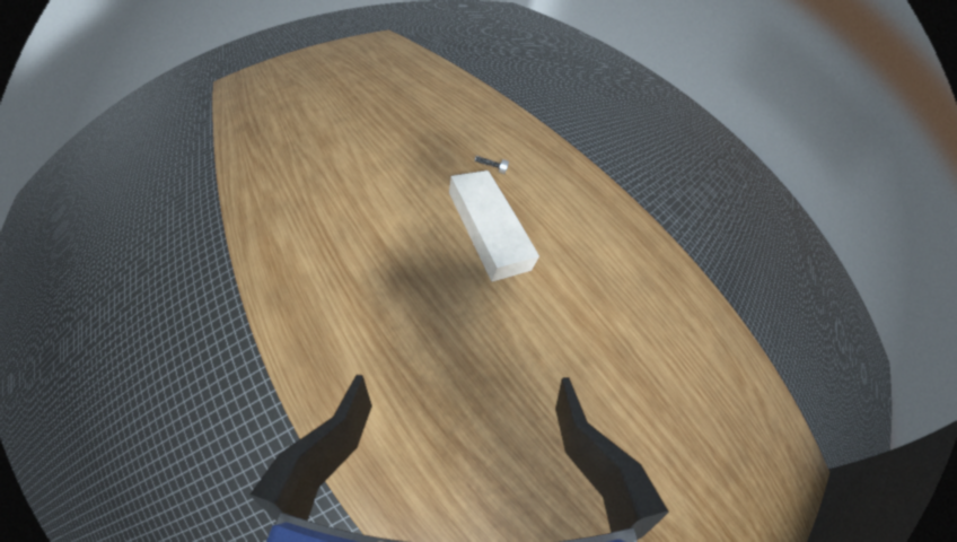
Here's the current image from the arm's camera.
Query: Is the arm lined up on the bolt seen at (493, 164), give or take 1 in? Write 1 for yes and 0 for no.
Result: 0
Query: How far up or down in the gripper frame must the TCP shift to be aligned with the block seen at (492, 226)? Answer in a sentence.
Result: For the arm to point straight at the block seen at (492, 226), its up/down shift in the gripper's own frame is 0.3 in up.
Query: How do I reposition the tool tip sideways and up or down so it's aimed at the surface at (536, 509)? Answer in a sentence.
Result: Along its own axes, the gripper should go toward the surface at (536, 509) by 2.6 in right and 8.0 in down.
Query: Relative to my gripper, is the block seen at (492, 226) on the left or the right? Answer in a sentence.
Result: To bring the tool in line with the block seen at (492, 226), nudge it right.
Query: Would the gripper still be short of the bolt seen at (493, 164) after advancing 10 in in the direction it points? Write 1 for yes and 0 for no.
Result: 1
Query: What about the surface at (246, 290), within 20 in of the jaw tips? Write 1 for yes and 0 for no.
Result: 1
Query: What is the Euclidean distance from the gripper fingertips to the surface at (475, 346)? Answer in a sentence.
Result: The gap between the jaw tips and the surface at (475, 346) is about 7.5 in.
